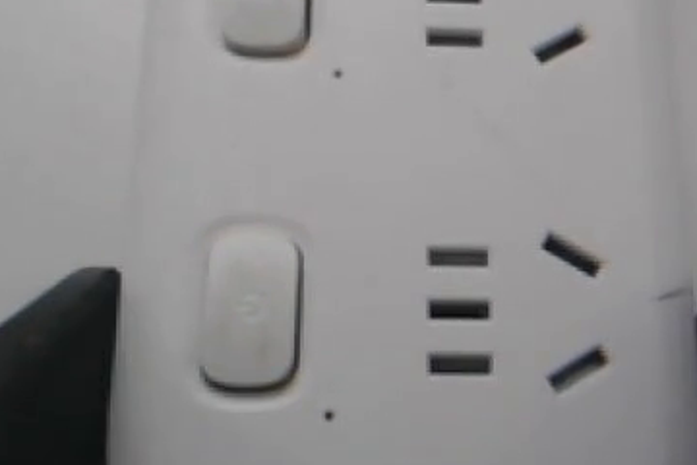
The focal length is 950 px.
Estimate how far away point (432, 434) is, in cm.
11.0
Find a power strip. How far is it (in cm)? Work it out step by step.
Location: (411, 186)
Edges: (136, 155), (674, 155)
Apparent size = 674 - 136 = 538 px
True size: about 6.9 cm
Depth = focal length * true size / apparent size = 950 * 6.9 / 538 = 12.2 cm
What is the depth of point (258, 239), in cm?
11.5
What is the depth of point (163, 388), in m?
0.110
